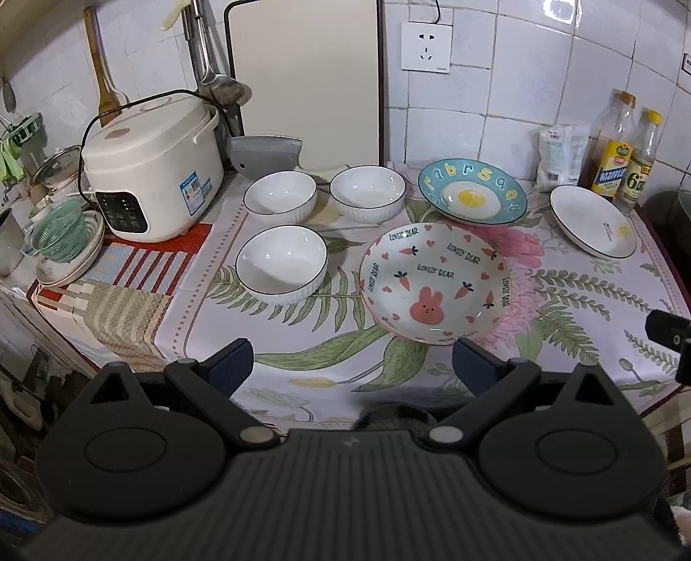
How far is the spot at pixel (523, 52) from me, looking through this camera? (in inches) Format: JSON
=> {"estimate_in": 16.2}
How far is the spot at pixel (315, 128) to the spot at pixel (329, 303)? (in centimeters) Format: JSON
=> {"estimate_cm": 33.2}
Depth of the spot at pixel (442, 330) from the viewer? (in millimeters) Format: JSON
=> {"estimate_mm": 381}
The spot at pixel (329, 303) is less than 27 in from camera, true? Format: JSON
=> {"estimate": true}
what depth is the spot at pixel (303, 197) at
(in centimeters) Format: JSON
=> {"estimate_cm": 54.1}
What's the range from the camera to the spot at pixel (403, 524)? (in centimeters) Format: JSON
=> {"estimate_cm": 3.8}
